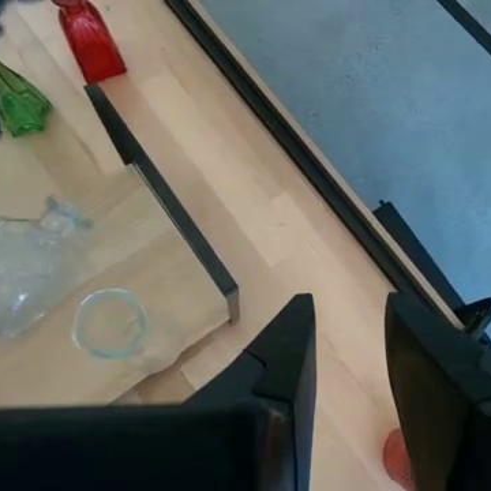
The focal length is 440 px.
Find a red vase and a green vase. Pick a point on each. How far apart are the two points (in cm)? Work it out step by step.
Red vase: pixel (85, 27), depth ≈ 48.4 cm
Green vase: pixel (23, 104), depth ≈ 49.9 cm
Gap in the image plane ≈ 11.1 cm
Depth gap = 49.9 − 48.4 = 1.5 cm
Distance = √(gap in the image plane² + depth gap²) = √(11.1² + 1.5²) = 11.2 cm
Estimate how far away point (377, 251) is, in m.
0.512
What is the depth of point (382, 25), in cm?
170.5
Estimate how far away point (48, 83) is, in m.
0.540
